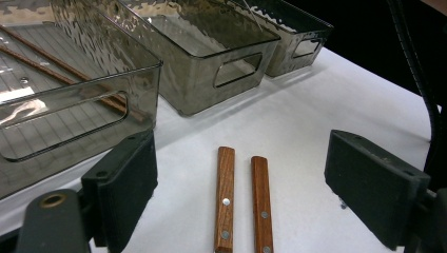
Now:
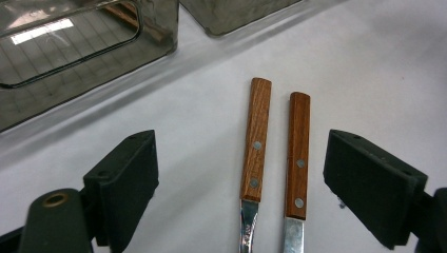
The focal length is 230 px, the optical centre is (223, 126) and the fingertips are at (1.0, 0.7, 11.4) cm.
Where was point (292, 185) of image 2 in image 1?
[259, 234]
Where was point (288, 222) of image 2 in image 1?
out of view
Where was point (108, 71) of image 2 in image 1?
[96, 146]
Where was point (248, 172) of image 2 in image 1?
[220, 225]
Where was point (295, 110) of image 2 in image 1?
[256, 170]
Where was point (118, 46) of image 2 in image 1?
[107, 126]
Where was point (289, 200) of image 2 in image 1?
[258, 249]
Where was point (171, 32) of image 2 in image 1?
[151, 114]
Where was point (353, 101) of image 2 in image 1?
[303, 161]
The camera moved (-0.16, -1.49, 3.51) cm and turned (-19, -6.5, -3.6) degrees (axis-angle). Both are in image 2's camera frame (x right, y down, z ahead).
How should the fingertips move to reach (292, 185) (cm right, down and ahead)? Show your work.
In image 1: (259, 234)
Lens distortion: small
Corrected for the turn = (259, 234) rotated by (19, 6.5, 3.6) degrees = (278, 155)
Parallax in y = 155 - 185 = -30 px
Pixels from centre = 155 - 126 = 29 px
Depth = (focal length * move down - pixels from centre * move ahead) / parallax = (230 * (-1.49) - 29 * 3.51) / (-30) = (-342.7 - 101.79) / (-30) = -444.49 / (-30) = 14.8 cm
Right of the camera = (x - centre x) * depth / focal length = (292 - 223) * 14.8 / 230 = 4.4 cm
Down from the camera = (y - centre y) * depth / focal length = (185 - 126) * 14.8 / 230 = 3.8 cm
From the fingertips = (right, down, depth) - fingertips = (4.4, 3.8, 14.8) - (1.0, 0.7, 11.4) = (3.4, 3.1, 3.4) cm
Would the fingertips close on that exact spot? no
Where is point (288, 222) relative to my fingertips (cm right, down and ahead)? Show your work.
In image 1: out of view, so can't triangulate
Depth: about 14.5 cm
Right of the camera = (x - centre x) * depth / focal length = (288 - 223) * 14.5 / 230 = 4.1 cm
Down from the camera = (y - centre y) * depth / focal length = (222 - 126) * 14.5 / 230 = 6.1 cm
From the fingertips = (right, down, depth) - fingertips = (4.1, 6.1, 14.5) - (1.0, 0.7, 11.4) = (3.1, 5.4, 3.1) cm
Would the fingertips close on that exact spot? no
